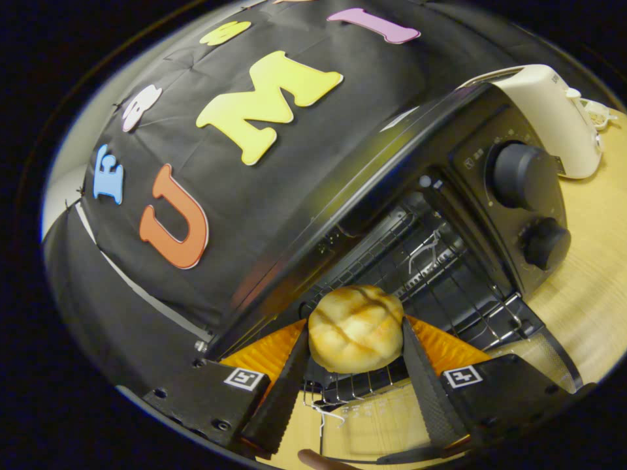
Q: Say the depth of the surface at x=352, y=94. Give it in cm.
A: 38.3 centimeters.
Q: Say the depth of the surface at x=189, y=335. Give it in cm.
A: 63.6 centimeters.
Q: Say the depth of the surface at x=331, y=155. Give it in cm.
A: 43.3 centimeters.
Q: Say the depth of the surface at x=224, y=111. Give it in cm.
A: 45.9 centimeters.
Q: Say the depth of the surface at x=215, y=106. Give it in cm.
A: 46.1 centimeters.
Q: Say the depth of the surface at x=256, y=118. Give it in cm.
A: 44.7 centimeters.
